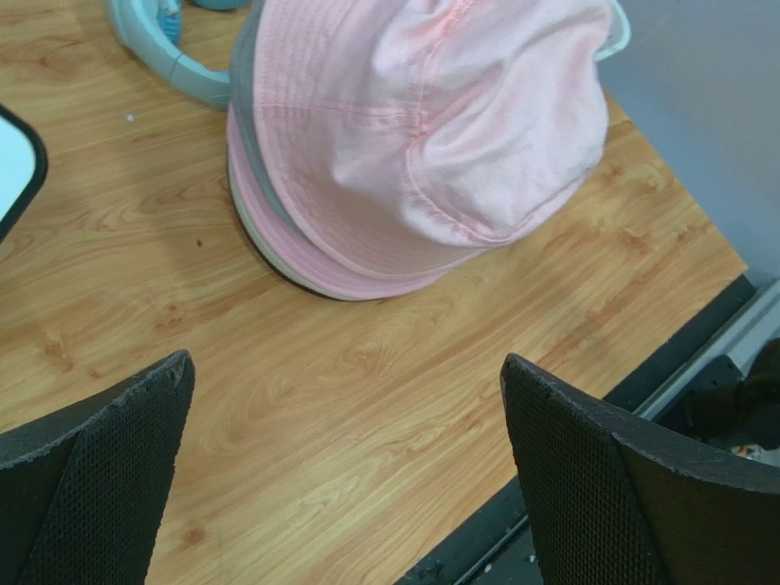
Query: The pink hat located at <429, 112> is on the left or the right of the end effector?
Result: I'd say right.
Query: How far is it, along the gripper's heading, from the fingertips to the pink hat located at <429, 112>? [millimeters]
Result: Around 162mm forward.
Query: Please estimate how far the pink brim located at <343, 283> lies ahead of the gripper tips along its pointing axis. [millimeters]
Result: 205mm ahead.
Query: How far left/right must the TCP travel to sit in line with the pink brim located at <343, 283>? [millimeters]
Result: Around 6mm to the left.
